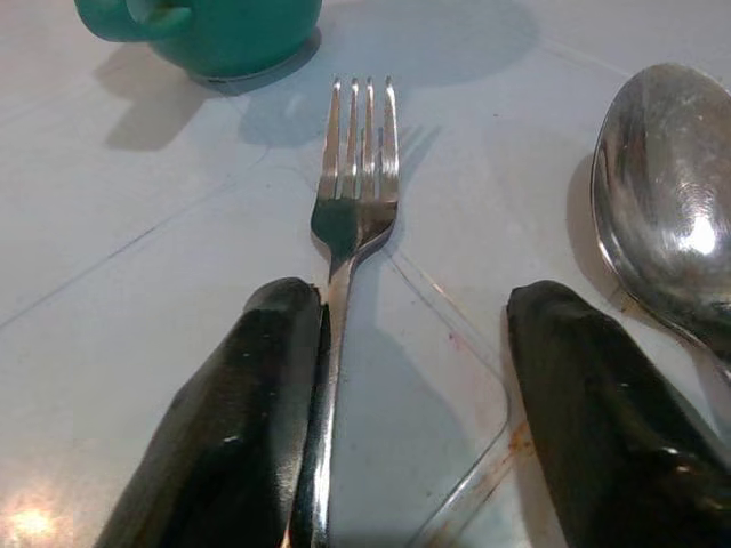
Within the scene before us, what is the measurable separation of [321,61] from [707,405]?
16.3cm

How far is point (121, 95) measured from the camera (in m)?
0.181

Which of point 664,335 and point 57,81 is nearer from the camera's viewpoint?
point 664,335

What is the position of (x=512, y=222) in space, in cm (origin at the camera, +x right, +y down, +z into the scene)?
(3.7, -1.1, 11.8)

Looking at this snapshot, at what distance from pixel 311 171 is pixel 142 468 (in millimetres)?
95

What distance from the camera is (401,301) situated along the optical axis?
0.107 metres

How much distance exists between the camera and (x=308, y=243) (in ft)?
0.393

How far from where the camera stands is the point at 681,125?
0.334 feet

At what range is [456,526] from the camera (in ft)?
0.260

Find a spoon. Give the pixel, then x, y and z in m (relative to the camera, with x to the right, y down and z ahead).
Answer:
(660, 188), at (0.064, -0.017, 0.100)

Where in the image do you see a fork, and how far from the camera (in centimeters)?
(356, 171), 13.0 centimeters

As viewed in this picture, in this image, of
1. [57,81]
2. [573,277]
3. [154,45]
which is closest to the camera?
[573,277]

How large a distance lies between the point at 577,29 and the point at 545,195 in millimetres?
94

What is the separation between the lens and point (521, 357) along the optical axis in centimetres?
9.4

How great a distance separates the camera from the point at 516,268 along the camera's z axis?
108 millimetres

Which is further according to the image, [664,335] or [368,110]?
[368,110]

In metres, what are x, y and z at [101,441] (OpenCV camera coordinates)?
(-0.053, 0.035, 0.093)

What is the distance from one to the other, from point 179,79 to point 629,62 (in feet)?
0.543

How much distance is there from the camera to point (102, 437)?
93 millimetres
